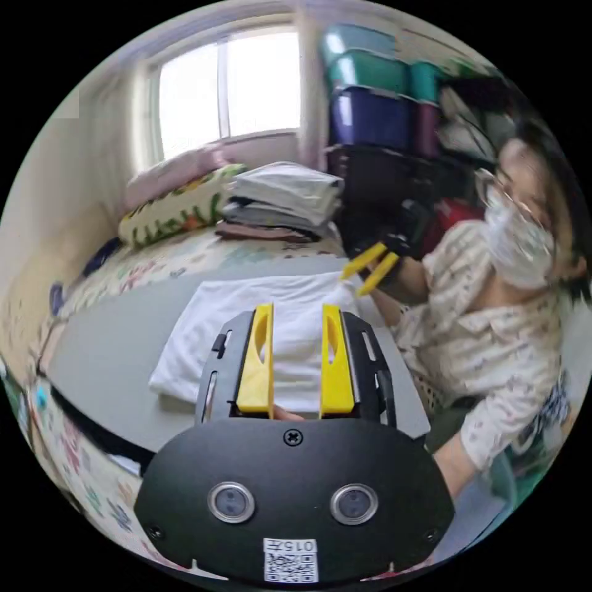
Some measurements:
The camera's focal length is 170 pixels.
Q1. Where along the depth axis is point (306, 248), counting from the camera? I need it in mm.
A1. 843 mm

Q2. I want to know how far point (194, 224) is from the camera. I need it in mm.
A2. 1275 mm

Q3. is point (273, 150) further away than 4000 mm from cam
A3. no

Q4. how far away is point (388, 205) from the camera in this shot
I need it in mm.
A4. 1167 mm

